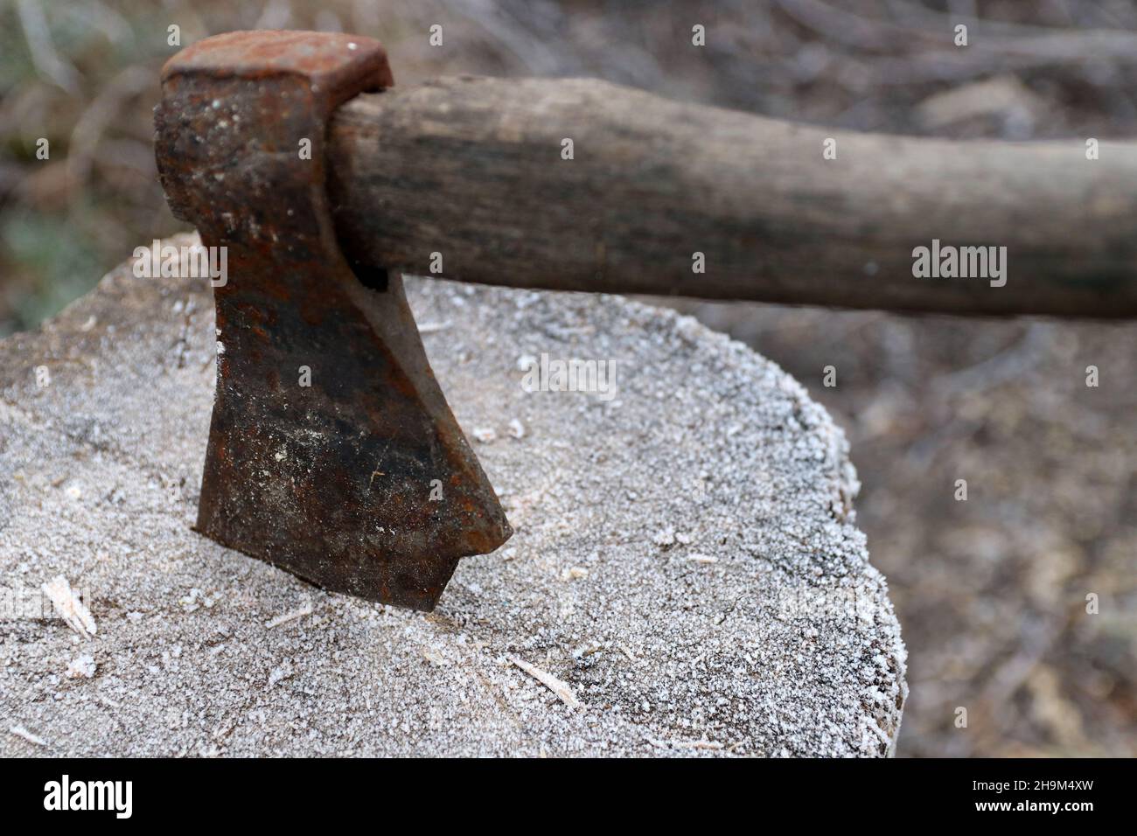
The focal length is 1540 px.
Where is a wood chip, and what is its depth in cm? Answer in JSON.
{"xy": [548, 683], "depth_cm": 40.3}
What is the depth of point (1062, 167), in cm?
33.3
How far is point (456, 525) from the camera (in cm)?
40.9
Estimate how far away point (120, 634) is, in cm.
41.2
